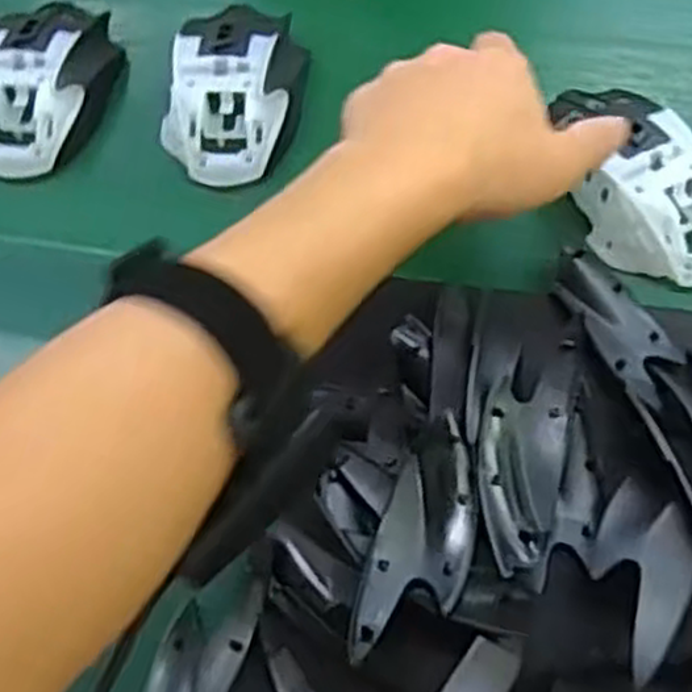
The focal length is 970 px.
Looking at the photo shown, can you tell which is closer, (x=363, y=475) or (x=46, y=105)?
(x=363, y=475)

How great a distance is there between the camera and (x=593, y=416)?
395mm

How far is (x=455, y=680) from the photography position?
0.345 meters

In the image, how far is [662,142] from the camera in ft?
1.442

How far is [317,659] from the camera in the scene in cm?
35.9

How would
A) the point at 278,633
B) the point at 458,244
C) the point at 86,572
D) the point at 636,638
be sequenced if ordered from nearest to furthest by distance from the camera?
the point at 86,572
the point at 636,638
the point at 278,633
the point at 458,244

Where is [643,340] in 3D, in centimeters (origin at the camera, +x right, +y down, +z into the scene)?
(12.2, -0.3, 40.8)

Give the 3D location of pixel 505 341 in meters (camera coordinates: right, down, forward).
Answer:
(0.064, -0.002, 0.396)

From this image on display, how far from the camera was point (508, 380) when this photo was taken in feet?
1.261

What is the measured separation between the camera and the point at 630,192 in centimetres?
43.1

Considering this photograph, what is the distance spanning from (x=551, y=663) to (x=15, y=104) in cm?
36.2

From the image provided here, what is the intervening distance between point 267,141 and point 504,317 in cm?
15.5

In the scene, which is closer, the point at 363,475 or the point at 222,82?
the point at 363,475

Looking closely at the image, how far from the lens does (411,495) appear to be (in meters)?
0.368

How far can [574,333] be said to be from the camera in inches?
16.04

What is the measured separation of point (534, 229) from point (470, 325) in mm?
99

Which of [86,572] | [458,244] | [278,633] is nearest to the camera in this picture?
[86,572]

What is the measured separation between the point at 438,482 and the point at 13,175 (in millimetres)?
271

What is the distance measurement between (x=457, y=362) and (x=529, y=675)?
0.116 metres

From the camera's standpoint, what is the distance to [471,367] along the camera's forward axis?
0.382 metres

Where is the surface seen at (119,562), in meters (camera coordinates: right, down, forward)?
(-0.060, 0.057, 0.256)

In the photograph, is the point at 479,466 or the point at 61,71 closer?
the point at 479,466

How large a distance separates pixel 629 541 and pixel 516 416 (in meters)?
0.061
